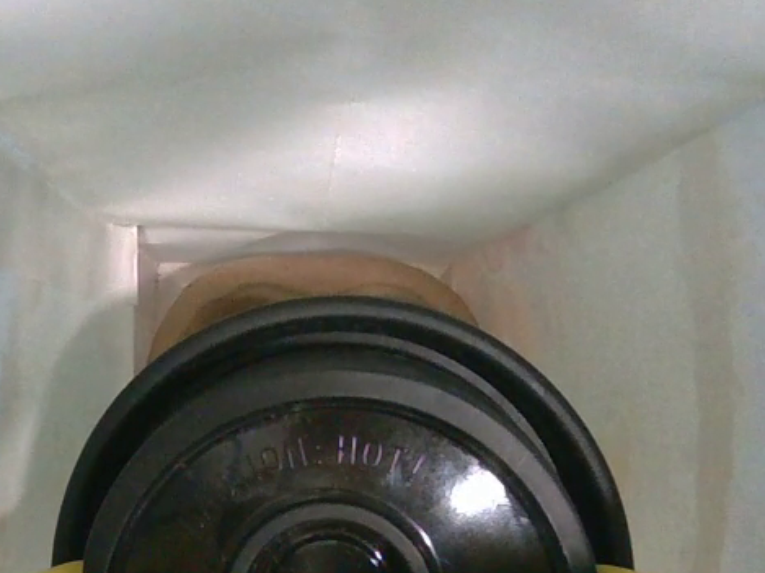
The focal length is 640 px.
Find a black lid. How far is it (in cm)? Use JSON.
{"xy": [325, 521], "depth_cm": 8.0}
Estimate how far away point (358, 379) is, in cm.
8.0
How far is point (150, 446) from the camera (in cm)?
8.2
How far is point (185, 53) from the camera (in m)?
0.125
